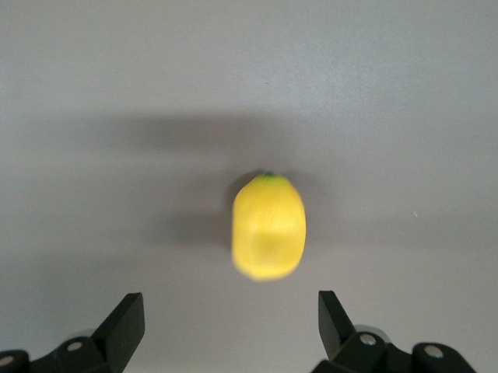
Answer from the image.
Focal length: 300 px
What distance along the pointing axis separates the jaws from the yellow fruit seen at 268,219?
2.2 in
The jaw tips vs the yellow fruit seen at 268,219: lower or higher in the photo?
lower
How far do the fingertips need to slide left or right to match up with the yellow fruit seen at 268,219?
0.9 in to the right
